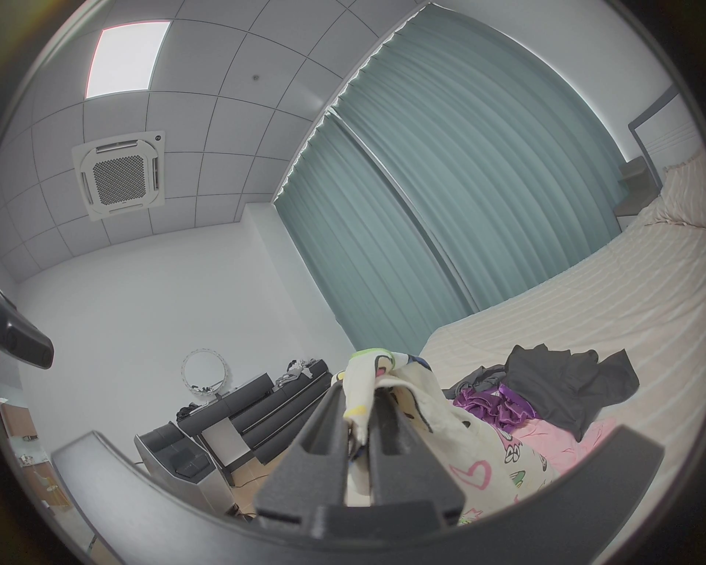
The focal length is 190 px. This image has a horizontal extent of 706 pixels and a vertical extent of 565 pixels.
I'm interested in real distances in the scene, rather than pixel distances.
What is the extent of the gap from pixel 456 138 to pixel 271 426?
2.944m

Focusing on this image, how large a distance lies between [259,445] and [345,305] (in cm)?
178.1

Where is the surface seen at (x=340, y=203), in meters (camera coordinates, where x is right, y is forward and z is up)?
(-0.132, 1.980, 0.853)

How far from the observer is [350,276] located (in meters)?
2.173

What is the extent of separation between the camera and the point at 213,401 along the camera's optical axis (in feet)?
4.884

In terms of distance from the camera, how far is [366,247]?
194.2 centimetres

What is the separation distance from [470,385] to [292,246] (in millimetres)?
2590

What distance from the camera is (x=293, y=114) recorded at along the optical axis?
5.207ft

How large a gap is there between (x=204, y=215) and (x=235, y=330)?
63.58 inches

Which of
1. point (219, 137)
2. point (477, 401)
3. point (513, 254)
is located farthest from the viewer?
point (219, 137)

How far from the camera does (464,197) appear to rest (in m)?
1.248

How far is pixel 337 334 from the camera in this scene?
7.929 ft

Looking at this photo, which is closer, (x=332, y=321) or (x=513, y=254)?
(x=513, y=254)

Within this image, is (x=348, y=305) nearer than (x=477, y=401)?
No

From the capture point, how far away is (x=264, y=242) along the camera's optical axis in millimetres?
2366

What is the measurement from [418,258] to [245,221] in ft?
8.163

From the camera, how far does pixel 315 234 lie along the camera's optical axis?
2349 millimetres

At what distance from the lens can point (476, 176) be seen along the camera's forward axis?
3.749 ft

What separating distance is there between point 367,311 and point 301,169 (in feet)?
6.498

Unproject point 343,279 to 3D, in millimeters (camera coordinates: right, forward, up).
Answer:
(-104, 2250, 41)

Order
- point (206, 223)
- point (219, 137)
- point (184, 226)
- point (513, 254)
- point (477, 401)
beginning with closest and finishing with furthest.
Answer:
point (477, 401), point (513, 254), point (219, 137), point (184, 226), point (206, 223)

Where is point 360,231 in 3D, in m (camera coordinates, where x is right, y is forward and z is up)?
(0.081, 1.934, 0.523)

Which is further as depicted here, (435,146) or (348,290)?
(348,290)
